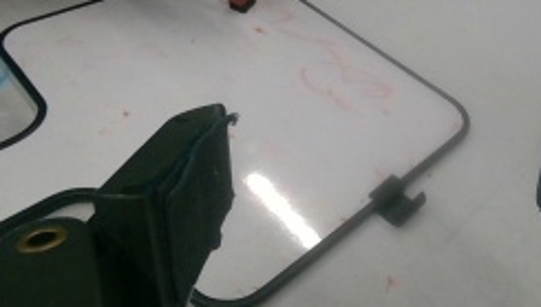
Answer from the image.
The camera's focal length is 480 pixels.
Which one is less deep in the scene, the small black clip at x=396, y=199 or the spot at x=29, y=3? The small black clip at x=396, y=199.
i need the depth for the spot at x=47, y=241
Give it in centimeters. 7 cm.
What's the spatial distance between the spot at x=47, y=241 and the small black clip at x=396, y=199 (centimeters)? 15 cm.
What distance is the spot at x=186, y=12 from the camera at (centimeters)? 29 cm.
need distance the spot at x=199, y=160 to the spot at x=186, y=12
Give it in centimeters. 22 cm.
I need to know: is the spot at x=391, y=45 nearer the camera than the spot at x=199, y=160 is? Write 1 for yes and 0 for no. 0
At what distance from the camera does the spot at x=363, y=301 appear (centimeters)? 17 cm.
